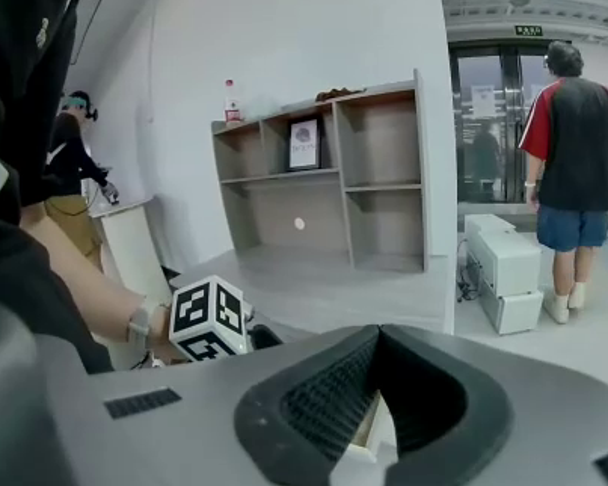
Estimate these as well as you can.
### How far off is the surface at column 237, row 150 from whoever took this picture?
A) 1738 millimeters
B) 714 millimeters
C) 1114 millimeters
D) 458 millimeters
C

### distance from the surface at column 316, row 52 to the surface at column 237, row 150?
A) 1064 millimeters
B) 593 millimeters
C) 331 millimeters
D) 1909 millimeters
B

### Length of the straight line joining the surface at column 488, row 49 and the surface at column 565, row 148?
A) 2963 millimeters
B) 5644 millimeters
A

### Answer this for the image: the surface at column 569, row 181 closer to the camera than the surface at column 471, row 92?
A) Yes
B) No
A

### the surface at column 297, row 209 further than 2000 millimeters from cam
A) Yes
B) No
B

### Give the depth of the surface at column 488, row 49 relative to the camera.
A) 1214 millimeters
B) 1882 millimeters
B

